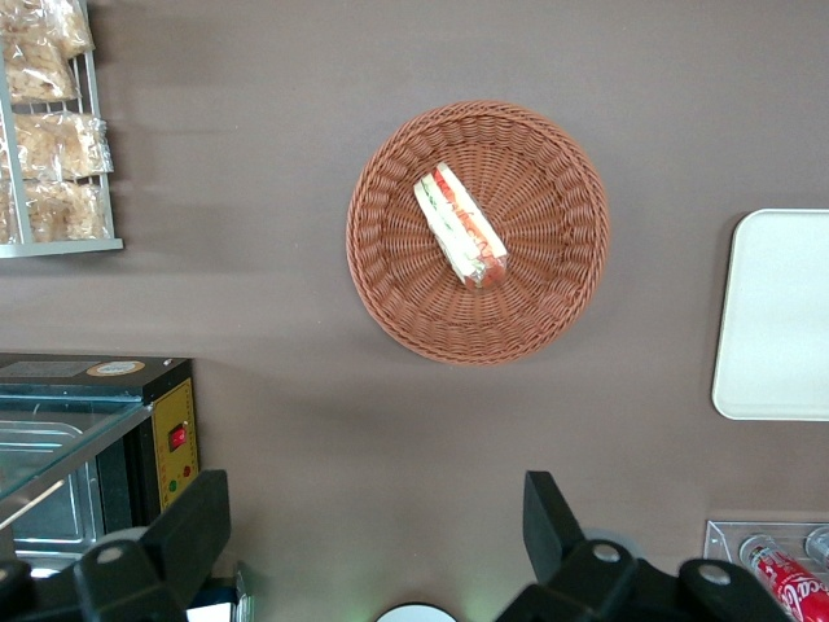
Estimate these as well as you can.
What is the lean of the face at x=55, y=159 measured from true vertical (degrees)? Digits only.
66
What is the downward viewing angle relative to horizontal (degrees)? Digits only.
79
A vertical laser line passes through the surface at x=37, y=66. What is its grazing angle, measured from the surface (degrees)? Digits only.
54
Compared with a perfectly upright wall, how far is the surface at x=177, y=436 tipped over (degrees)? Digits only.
0
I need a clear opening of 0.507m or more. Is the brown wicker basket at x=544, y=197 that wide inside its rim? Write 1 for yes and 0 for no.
0
